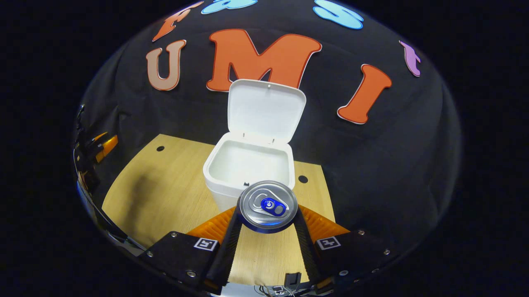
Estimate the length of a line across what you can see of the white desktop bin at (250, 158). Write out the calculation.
True size ≈ 20.7 cm
Edges: (218, 143), (291, 152)
Size in the image = sqrt((291 - 218)^2 + (152 - 143)^2) = 74 px
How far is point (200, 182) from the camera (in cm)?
40.6
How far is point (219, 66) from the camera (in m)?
0.32
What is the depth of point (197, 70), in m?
0.33
